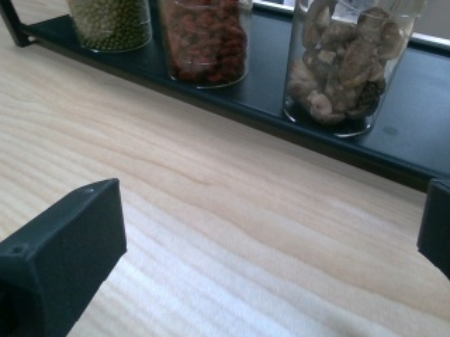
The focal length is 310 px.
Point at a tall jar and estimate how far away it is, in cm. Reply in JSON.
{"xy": [350, 32], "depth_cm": 15.8}
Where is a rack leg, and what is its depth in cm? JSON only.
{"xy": [21, 38], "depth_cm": 27.9}
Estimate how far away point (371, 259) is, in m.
0.139
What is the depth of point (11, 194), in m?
0.158
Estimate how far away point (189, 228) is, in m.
0.148
